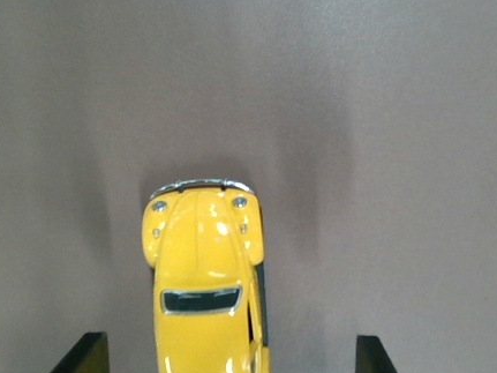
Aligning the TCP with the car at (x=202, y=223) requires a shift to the left.
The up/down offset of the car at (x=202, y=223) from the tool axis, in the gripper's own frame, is 4.5 cm up.
